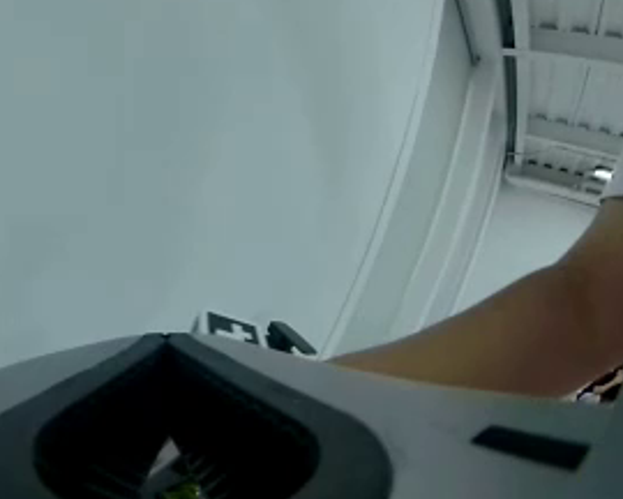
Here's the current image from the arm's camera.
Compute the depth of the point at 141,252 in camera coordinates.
That's 403 millimeters.
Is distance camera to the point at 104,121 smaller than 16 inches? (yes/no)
yes
